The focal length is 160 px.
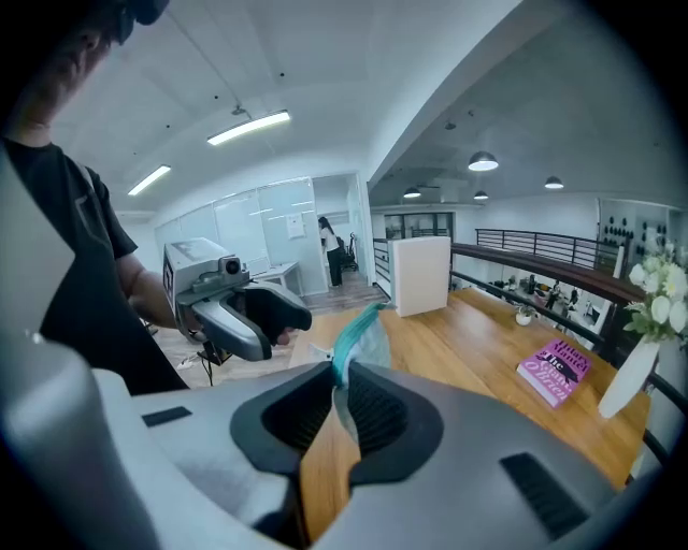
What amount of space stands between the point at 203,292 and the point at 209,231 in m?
3.898

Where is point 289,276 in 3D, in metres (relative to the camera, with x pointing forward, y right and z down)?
(3.181, -1.079, -0.072)

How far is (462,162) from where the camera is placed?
11.738 ft

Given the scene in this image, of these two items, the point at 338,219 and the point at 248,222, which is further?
the point at 338,219

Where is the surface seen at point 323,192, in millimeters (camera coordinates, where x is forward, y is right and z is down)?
(4545, -611, -2650)

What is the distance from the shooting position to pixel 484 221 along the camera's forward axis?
4.914 metres

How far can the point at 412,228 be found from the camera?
529.5cm

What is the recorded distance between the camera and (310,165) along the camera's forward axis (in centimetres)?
266.4

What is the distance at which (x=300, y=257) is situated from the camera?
3132mm

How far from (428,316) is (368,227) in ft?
8.916

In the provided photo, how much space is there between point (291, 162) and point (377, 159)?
5.339 feet

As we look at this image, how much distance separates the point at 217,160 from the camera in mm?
2378

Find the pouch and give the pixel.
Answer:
(360, 334)

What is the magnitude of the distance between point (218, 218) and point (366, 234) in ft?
10.116

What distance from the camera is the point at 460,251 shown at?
1018mm

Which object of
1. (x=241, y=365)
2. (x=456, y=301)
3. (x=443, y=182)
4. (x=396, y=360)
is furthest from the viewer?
(x=443, y=182)

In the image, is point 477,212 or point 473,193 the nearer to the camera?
point 473,193

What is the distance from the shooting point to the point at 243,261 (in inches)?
120.09
